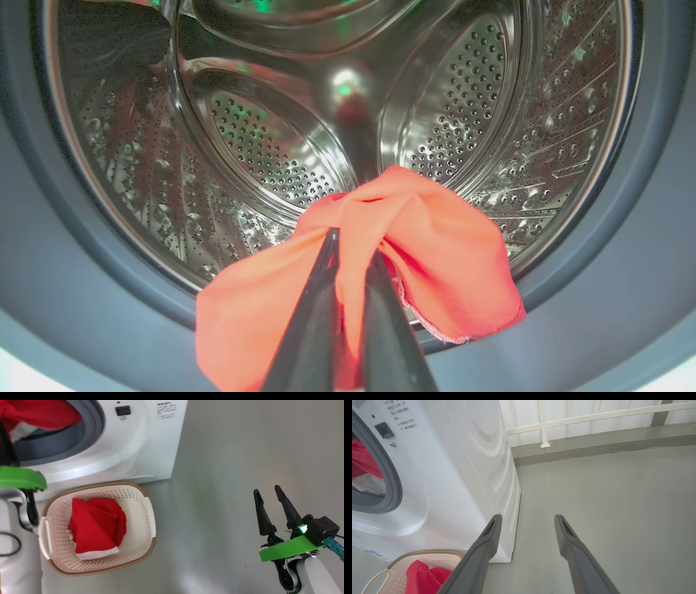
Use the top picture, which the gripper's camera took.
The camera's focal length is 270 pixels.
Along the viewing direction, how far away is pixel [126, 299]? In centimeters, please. 16.5
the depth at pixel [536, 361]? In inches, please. 5.2
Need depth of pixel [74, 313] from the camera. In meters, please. 0.134
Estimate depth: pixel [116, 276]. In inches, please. 6.5
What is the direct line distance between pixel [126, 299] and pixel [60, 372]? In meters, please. 0.049
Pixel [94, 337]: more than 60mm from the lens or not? yes
